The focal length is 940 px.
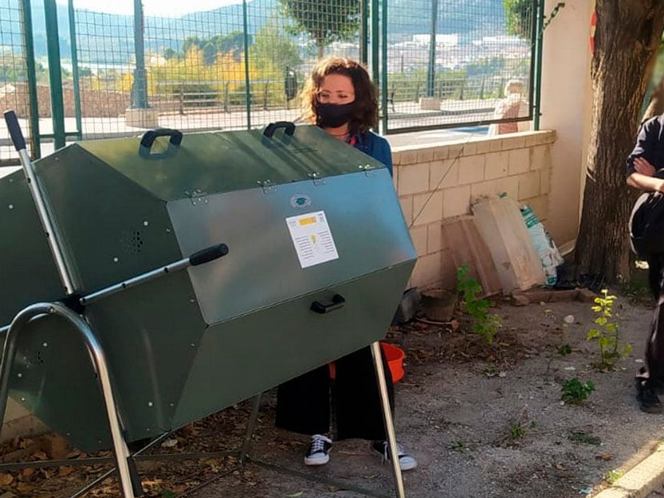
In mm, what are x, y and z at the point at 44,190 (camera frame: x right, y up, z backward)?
(-882, 179, -2933)

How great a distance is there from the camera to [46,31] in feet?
15.4

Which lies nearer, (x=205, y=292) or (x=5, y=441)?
(x=205, y=292)

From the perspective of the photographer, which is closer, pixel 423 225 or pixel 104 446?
pixel 104 446

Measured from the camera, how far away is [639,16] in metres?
7.30

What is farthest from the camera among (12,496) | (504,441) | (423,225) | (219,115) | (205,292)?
(423,225)

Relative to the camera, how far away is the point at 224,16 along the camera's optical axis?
575 cm

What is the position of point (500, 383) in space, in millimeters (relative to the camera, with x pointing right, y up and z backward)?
(1017, -813, -5578)

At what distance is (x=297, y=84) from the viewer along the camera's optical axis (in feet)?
21.4

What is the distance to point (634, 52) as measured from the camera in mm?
7412

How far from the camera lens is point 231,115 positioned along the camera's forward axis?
19.3 feet

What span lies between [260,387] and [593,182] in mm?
5467

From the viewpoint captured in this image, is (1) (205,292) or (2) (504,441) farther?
(2) (504,441)

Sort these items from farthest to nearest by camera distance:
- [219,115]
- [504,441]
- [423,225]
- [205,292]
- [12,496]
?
1. [423,225]
2. [219,115]
3. [504,441]
4. [12,496]
5. [205,292]

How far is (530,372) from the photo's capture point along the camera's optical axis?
5770 mm

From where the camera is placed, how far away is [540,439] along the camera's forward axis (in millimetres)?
4737

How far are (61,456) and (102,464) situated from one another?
82 cm

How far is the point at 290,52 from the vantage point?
21.0 ft

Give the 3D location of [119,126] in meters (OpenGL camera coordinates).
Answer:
(-1.15, 0.66, -5.20)

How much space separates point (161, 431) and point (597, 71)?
5906 mm

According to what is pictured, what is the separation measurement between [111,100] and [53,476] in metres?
2.00

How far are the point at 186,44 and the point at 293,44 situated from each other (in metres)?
1.09

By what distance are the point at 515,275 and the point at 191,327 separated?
16.9 ft
